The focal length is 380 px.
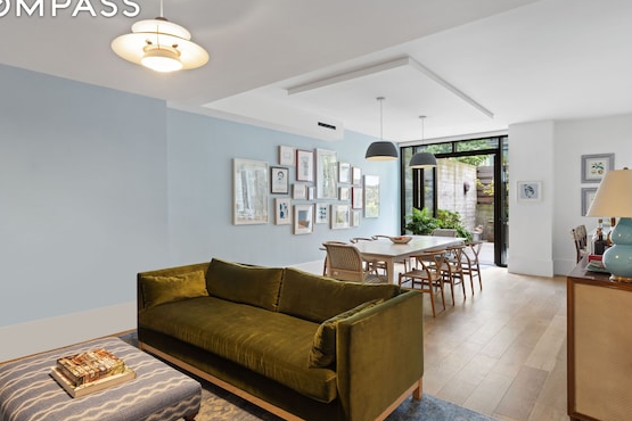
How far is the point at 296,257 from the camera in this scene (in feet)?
20.3

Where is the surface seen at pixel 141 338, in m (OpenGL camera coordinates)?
(-1.50, -1.10, -3.15)

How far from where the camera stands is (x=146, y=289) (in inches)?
123

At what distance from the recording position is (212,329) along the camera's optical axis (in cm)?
250

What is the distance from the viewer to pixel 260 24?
2515 millimetres

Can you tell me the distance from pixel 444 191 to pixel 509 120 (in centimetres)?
221

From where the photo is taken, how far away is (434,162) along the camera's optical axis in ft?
19.1

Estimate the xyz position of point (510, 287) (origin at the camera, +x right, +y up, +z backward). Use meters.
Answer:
(2.93, -1.16, -5.82)

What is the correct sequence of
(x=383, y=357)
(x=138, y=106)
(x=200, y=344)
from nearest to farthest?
(x=383, y=357) → (x=200, y=344) → (x=138, y=106)

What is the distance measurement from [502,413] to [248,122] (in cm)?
439

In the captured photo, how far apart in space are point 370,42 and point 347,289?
1812 mm

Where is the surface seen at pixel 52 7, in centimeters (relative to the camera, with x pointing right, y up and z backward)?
(-160, 124, -223)

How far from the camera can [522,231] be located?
6.89m

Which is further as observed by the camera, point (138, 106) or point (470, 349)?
point (138, 106)

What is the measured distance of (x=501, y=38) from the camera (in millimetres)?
3297

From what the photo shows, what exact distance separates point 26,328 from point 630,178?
15.0 ft

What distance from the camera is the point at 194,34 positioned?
2.64 meters

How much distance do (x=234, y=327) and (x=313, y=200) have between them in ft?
13.5

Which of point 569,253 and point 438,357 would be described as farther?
point 569,253

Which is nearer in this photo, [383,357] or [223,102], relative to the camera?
[383,357]

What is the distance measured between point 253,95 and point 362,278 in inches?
111

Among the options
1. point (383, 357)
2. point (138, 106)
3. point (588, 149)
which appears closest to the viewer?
point (383, 357)

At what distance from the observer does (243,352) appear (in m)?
2.24
